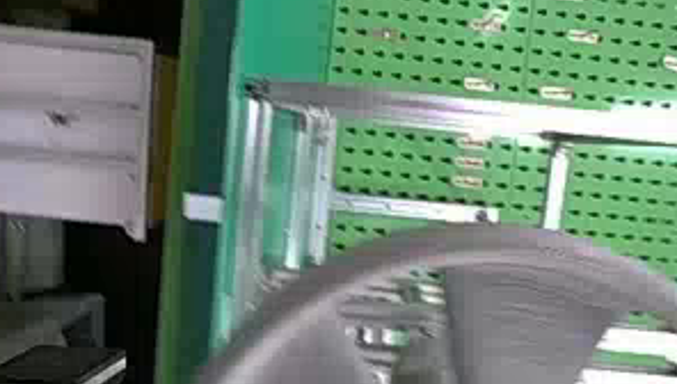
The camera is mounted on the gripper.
<question>please estimate depth for the point at (538, 67)
(A) 15 ft
(B) 6 ft
(C) 10 ft
(D) 4 ft</question>
<answer>(D) 4 ft</answer>
<question>please estimate depth for the point at (470, 1)
(A) 15 ft
(B) 2 ft
(C) 4 ft
(D) 8 ft</question>
<answer>(C) 4 ft</answer>
<question>please estimate depth for the point at (474, 158)
(A) 4 ft
(B) 3 ft</question>
<answer>(A) 4 ft</answer>
<question>please estimate depth for the point at (266, 218)
(A) 1 ft
(B) 2 ft</question>
<answer>(B) 2 ft</answer>
